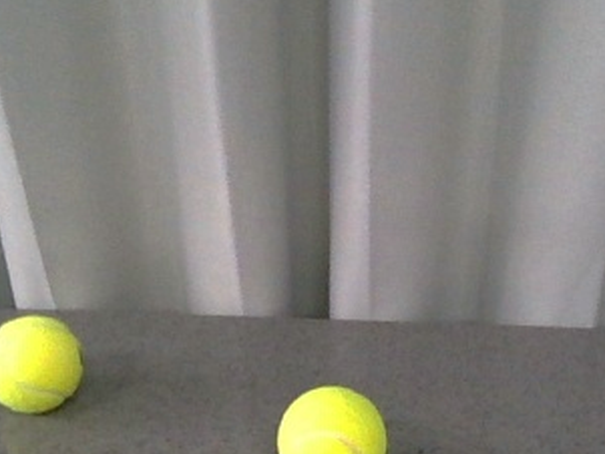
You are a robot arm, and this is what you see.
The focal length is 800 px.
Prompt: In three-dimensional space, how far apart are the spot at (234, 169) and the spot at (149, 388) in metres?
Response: 0.183 meters.

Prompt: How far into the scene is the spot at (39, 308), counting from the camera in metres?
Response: 0.722 meters.

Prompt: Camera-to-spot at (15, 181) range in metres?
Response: 0.658 meters.

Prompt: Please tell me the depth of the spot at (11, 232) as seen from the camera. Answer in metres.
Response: 0.685 meters.

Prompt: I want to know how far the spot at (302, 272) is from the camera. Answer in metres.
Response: 0.719 meters.

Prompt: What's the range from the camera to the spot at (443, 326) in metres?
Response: 0.691 meters.

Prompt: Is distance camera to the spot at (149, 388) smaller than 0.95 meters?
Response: Yes.

